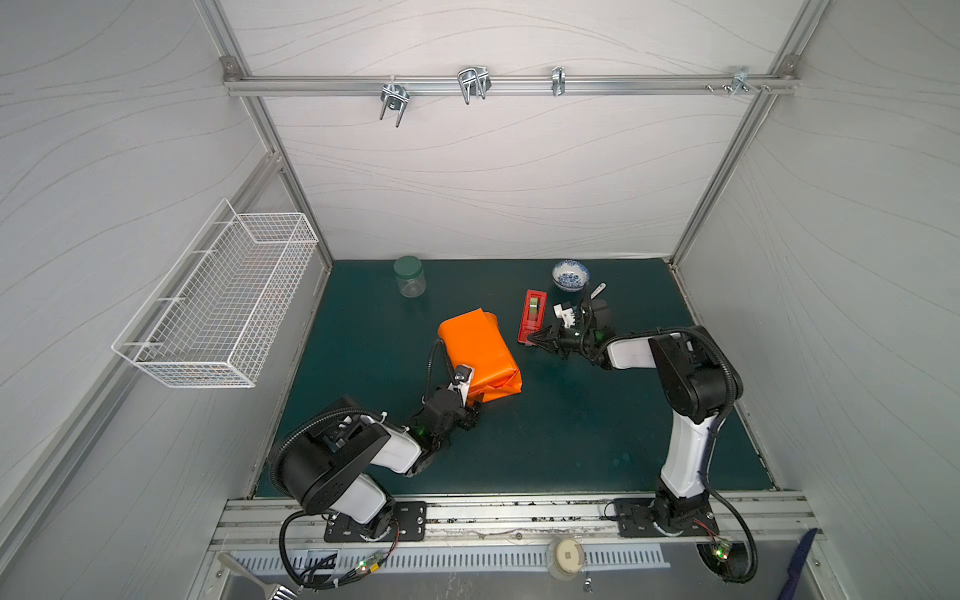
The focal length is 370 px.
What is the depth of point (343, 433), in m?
0.52
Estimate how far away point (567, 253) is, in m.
1.27
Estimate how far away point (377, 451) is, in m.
0.48
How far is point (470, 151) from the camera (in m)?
0.96
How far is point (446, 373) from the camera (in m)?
0.78
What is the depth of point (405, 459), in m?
0.63
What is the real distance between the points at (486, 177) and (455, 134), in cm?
14.5
